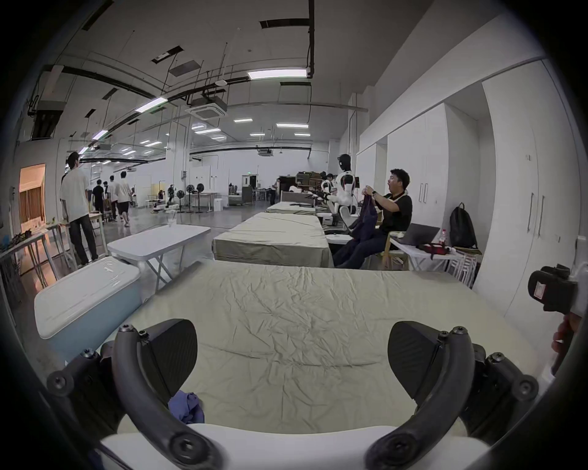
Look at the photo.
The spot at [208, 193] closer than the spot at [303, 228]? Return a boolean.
false
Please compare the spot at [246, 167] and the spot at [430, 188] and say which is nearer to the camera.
spot at [430, 188]
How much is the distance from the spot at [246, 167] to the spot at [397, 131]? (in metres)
6.35
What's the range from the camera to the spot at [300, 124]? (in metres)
5.52
